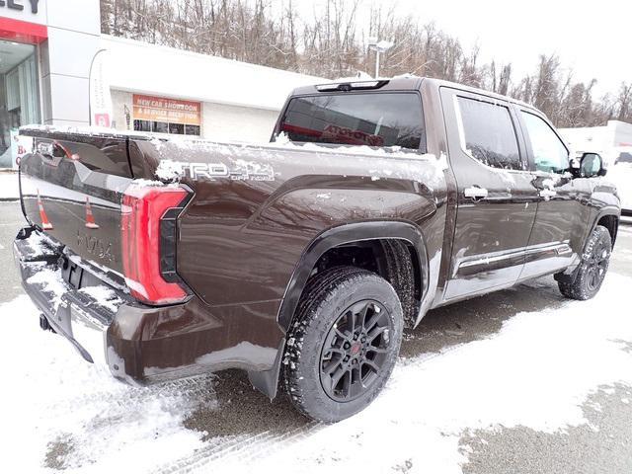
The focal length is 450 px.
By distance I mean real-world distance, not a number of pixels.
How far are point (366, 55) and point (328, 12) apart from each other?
4.50 meters

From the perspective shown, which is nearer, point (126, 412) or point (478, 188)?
point (126, 412)

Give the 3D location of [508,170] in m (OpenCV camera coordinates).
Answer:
(1.40, -0.48, 3.30)

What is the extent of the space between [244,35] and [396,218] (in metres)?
30.2

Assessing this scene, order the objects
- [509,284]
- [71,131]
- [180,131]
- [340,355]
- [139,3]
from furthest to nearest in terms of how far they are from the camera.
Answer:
1. [139,3]
2. [180,131]
3. [509,284]
4. [340,355]
5. [71,131]

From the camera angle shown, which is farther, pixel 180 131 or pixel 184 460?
pixel 180 131

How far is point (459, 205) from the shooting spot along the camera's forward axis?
2.83 meters

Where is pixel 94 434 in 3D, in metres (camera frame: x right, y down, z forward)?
(-1.07, 0.95, 2.19)

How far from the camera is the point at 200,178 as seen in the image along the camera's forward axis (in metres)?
1.66

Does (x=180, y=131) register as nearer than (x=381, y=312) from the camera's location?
No

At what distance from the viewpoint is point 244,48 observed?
29.3 metres

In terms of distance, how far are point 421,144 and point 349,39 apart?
114 feet

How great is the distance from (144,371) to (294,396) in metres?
0.80

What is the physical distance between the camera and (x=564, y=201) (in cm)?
396

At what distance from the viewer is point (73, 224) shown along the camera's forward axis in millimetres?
2141

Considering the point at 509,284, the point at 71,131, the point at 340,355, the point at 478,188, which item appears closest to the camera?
the point at 71,131

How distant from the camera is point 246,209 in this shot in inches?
70.6

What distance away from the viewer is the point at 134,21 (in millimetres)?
26609

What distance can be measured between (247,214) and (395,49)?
1485 inches

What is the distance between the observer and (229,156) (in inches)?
69.2

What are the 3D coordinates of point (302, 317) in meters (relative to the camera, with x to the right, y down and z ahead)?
(-0.06, 0.39, 2.18)

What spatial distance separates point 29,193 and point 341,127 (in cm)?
206

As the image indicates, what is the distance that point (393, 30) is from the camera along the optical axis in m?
37.2
